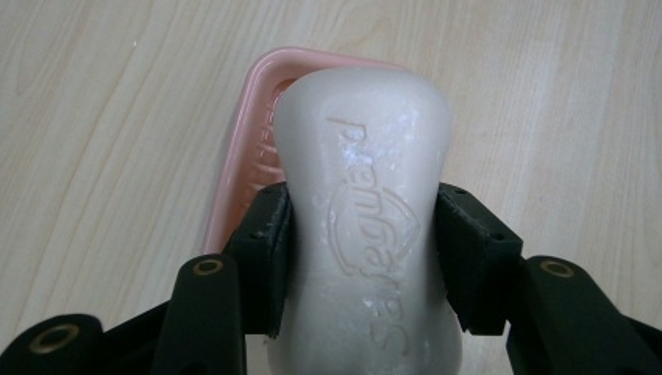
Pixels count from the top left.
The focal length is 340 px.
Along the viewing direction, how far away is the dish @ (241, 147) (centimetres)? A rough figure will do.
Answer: around 15 centimetres
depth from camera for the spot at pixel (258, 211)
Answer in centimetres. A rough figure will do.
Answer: around 8 centimetres
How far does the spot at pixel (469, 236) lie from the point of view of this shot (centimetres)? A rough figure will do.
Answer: around 7 centimetres
